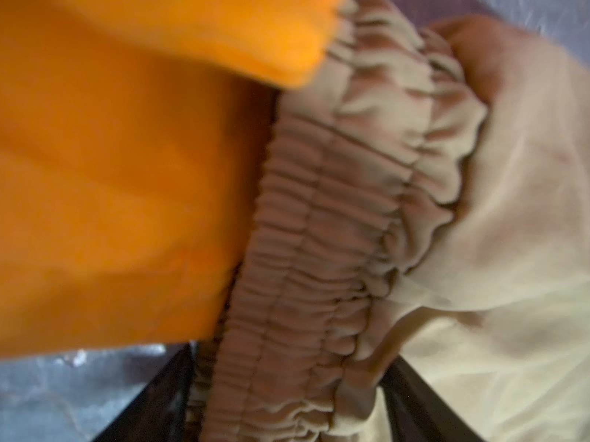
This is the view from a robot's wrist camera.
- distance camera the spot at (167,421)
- 3.0 inches
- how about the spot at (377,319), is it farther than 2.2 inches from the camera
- Yes
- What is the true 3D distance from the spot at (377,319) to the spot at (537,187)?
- 2.2 inches
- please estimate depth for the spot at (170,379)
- 3.0 inches
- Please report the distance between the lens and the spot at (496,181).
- 2.6 inches
